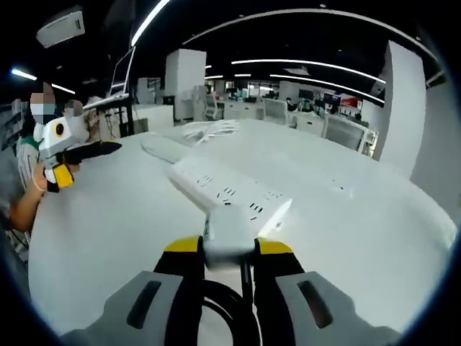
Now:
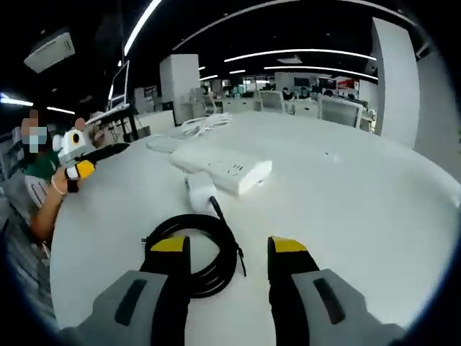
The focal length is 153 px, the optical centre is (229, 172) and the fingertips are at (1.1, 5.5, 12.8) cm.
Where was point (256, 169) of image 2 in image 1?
[278, 212]
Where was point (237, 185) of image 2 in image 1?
[256, 234]
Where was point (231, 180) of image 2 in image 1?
[249, 227]
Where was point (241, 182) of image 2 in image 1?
[261, 230]
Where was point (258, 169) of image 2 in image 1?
[279, 212]
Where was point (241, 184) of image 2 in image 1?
[260, 232]
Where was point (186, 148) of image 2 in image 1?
[189, 160]
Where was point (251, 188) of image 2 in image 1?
[269, 233]
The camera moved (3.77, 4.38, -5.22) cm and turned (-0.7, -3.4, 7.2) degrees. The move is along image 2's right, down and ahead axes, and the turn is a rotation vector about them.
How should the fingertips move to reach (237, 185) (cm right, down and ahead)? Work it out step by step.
Match in image 1: (256, 234)
Lens distortion: too large to triangulate
Depth by eye ~ 21.4 cm
Right of the camera = (x - centre x) * depth / focal length = (237 - 229) * 21.4 / 153 = 1.1 cm
Down from the camera = (y - centre y) * depth / focal length = (185 - 172) * 21.4 / 153 = 1.8 cm
From the fingertips = (right, down, depth) - fingertips = (1.1, 1.8, 21.4) - (1.1, 5.5, 12.8) = (0.0, -3.7, 8.6) cm
Would closing now pinch that exact spot? no
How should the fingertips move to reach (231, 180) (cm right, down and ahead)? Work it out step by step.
Match in image 1: (249, 227)
Lens distortion: small
Without the rotation = (249, 227) rotated by (0.7, 3.4, -7.2) degrees = (265, 222)
Shift in y = 222 - 180 = 42 px
Pixels from centre = 222 - 172 = 50 px
Depth = (focal length * move down - pixels from centre * move ahead) / shift = (153 * 4.38 - 50 * (-5.22)) / 42 = (670.14 - (-261)) / 42 = 931.14 / 42 = 22.2 cm
Right of the camera = (x - centre x) * depth / focal length = (231 - 229) * 22.2 / 153 = 0.3 cm
Down from the camera = (y - centre y) * depth / focal length = (180 - 172) * 22.2 / 153 = 1.2 cm
From the fingertips = (right, down, depth) - fingertips = (0.3, 1.2, 22.2) - (1.1, 5.5, 12.8) = (-0.8, -4.3, 9.4) cm
Would closing now pinch that exact spot? no
